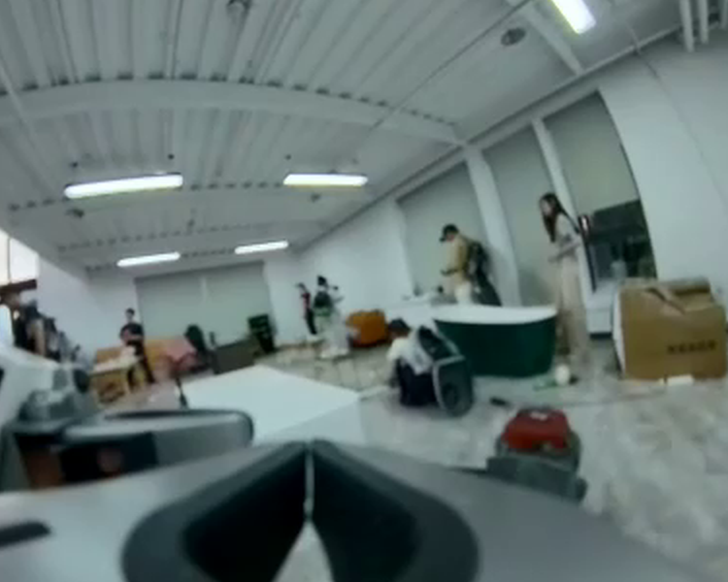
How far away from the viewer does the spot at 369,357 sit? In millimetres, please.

~4588 mm.

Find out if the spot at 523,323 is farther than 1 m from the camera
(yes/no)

Yes.

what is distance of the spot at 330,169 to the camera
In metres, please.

~4.176 m.

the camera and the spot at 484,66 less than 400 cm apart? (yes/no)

Yes.

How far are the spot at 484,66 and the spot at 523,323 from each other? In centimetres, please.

~244.6 cm.

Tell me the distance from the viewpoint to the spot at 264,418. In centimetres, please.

~114.9 cm.

